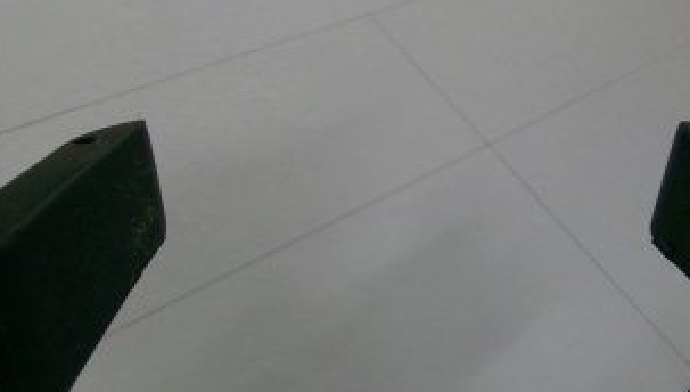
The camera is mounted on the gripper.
**Which sits further from the lens, pixel x=126, y=117 or pixel x=146, y=322?**
Between pixel x=126, y=117 and pixel x=146, y=322, the one that lies farther from the camera is pixel x=126, y=117.

**Nearer to camera: pixel x=308, y=258, or pixel x=349, y=80?**
Looking at pixel x=308, y=258 and pixel x=349, y=80, the camera sits closer to pixel x=308, y=258.

**Depth reading at pixel x=23, y=153 in inches? No need to be exact.**
The range from the camera to pixel x=23, y=153 is 7 inches.

**From the camera, how far is pixel x=499, y=99 in inches? No need to be exact.**
Pixel x=499, y=99 lies at roughly 9 inches from the camera.

